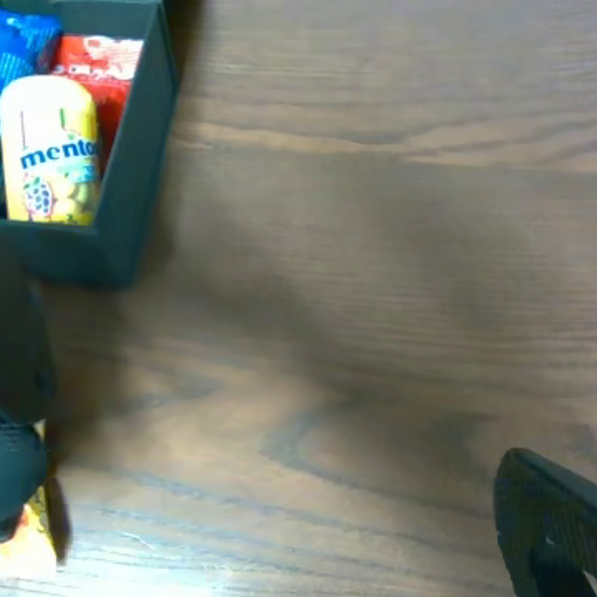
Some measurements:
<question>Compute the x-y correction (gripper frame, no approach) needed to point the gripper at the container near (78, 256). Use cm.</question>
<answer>Move 9.0 cm to the left and 4.0 cm down.</answer>
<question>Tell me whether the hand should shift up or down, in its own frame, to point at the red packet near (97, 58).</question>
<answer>Move up.</answer>
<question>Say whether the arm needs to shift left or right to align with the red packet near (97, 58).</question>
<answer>The red packet near (97, 58)? left.</answer>
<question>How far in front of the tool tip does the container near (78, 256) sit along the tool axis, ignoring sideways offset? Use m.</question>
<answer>0.228 m along the approach axis.</answer>
